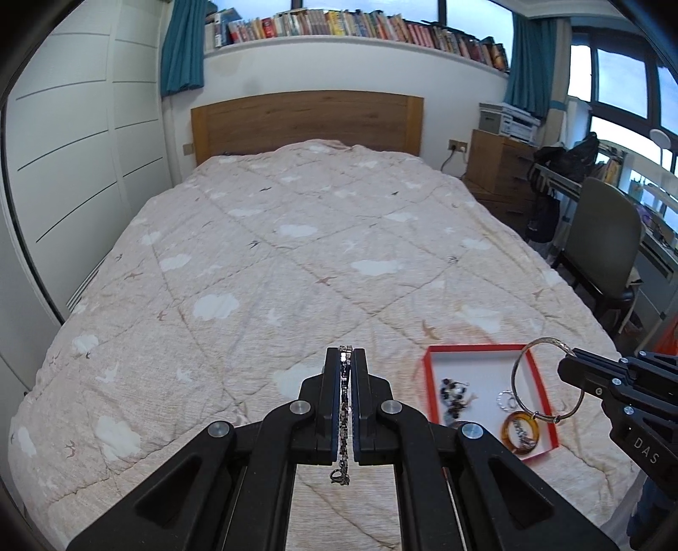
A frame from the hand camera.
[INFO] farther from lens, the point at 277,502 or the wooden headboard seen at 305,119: the wooden headboard seen at 305,119
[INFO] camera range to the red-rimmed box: 35.4 centimeters
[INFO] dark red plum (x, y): no dark red plum in this image
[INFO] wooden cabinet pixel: 496,165
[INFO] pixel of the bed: 297,254
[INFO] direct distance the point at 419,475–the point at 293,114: 179.3 centimeters
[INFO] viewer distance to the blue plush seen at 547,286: blue plush not found
